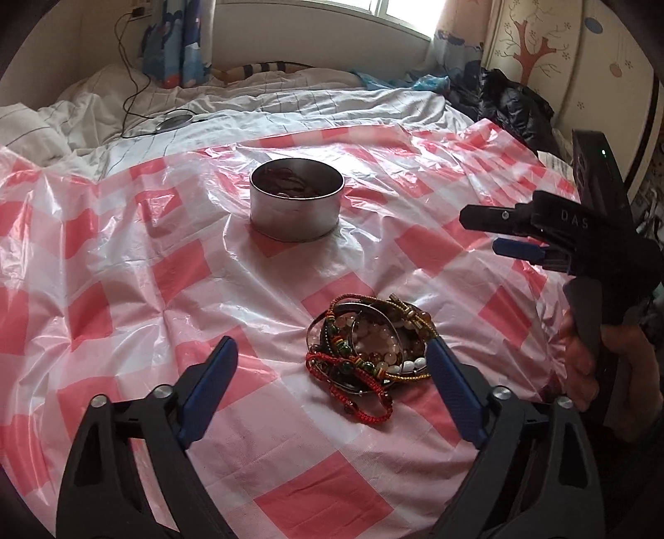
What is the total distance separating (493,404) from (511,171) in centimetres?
75.2

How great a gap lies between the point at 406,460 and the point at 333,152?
42.3 cm

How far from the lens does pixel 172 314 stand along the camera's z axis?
175mm

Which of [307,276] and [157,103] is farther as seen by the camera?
[157,103]

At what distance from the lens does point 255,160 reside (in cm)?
35.2

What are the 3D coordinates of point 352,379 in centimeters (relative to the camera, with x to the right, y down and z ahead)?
(1.4, 6.7, 14.6)

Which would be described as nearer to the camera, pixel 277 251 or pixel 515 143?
pixel 277 251

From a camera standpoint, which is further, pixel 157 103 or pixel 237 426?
pixel 157 103

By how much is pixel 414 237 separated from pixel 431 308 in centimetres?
8.2

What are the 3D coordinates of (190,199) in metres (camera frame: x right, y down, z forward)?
(-0.157, -0.080, 0.251)

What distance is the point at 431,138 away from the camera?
1.959 ft

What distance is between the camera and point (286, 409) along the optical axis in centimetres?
12.9

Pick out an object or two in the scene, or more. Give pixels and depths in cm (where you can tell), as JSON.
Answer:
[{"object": "rumpled white duvet", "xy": [82, 112]}, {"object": "curtain", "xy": [174, 42]}, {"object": "round disc", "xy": [174, 120], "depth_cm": 47.3}, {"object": "round metal tin", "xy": [296, 201], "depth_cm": 21.7}, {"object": "pink checked plastic sheet", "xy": [137, 290], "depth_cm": 17.8}]

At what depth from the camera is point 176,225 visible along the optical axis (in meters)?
0.228

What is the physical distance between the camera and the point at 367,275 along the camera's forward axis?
0.749ft

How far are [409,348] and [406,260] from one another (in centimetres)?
9.8

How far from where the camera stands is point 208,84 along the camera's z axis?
2.148 feet

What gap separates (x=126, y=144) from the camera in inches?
15.35
